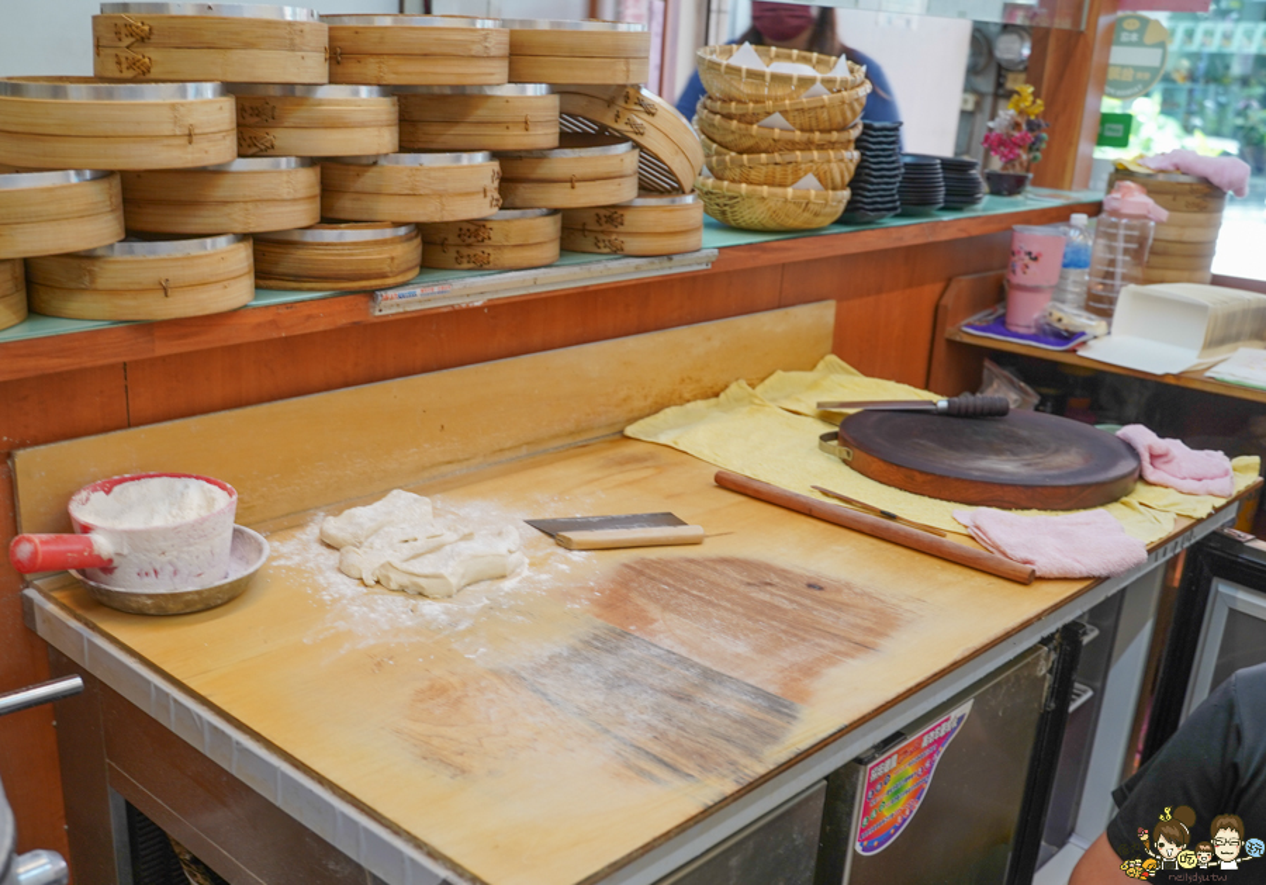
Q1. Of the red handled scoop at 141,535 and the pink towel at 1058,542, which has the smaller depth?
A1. the red handled scoop

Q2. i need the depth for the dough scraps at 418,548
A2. 2.14 metres

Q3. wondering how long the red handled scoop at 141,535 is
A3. 0.25 metres

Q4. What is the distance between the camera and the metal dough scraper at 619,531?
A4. 2.27 metres

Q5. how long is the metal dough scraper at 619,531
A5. 0.23 metres

